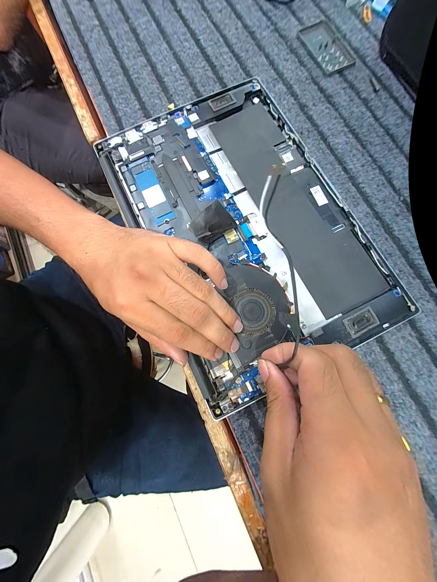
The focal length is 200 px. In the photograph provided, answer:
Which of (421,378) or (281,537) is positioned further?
(421,378)

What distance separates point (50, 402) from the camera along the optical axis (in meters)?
0.233

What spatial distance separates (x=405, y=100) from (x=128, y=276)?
379mm

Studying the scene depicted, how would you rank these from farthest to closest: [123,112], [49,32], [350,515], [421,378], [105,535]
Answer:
1. [105,535]
2. [49,32]
3. [123,112]
4. [421,378]
5. [350,515]

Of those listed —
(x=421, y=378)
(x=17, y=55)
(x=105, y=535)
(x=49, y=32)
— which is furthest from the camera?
(x=105, y=535)

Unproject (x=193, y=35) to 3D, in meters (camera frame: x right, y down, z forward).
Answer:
(-0.035, -0.358, 0.277)

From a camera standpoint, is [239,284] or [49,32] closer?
[239,284]

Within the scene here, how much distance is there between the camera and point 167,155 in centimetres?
22.3

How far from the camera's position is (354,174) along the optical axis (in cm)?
22.6

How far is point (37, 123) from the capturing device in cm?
48.8

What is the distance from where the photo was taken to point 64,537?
0.663 m

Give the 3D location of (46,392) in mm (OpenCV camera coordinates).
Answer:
(-202, 119, 232)

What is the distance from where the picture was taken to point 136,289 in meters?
0.136

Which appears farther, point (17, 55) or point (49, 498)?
point (17, 55)

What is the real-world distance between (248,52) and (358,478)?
43.5cm

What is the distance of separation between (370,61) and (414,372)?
14.83 inches

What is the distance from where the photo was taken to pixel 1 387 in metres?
0.195

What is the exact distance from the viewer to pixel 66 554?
65.8cm

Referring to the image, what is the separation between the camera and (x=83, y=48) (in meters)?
0.278

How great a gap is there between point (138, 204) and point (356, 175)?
0.246 m

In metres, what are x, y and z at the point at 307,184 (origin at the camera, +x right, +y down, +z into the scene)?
(0.096, -0.114, 0.212)

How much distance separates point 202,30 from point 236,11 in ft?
0.175

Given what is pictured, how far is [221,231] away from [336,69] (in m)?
0.271
